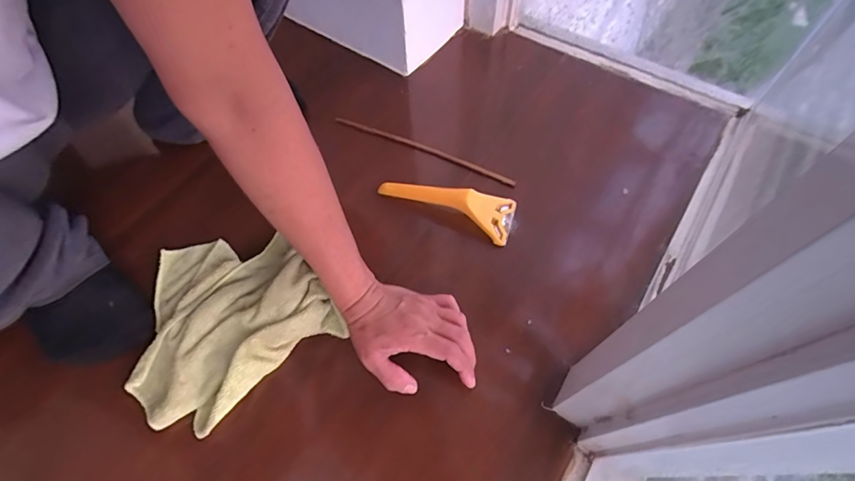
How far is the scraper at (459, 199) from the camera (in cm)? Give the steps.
Edges: (380, 185), (512, 225)
True size ~ 15.8 cm
Size in pixels = sqrt((512 - 380)**2 + (225 - 185)**2) = 138 px
Focal length ~ 420 px
Depth = focal length * true size / size in pixels = 420 * 15.8 / 138 = 48.1 cm
